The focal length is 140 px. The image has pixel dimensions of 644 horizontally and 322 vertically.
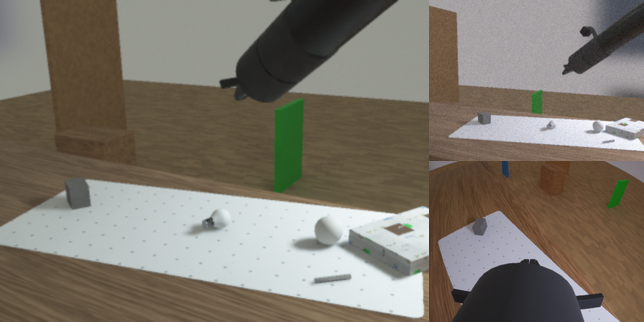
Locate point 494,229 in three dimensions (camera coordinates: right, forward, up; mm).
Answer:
(-148, 467, 43)

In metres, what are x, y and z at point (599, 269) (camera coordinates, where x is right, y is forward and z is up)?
(0.564, 1.113, -0.262)

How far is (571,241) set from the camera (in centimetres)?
132.2

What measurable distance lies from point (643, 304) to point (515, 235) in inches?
49.32

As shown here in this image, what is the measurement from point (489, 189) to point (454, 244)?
0.376 m

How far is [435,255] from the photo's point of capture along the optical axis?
0.376 m

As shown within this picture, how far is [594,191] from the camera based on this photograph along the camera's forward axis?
6.842ft

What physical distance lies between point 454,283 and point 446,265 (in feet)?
0.242

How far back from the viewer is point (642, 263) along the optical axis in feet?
3.784

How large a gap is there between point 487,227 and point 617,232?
1.515m

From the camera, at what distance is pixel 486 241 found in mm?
428

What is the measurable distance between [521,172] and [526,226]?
232.2 centimetres

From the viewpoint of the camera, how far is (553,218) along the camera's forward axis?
1527 mm

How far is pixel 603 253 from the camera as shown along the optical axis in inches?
48.45

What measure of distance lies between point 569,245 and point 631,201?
69.94 inches

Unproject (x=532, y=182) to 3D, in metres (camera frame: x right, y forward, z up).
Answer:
(-0.067, 2.130, 0.988)

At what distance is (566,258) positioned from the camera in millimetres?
402

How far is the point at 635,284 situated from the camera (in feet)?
3.287
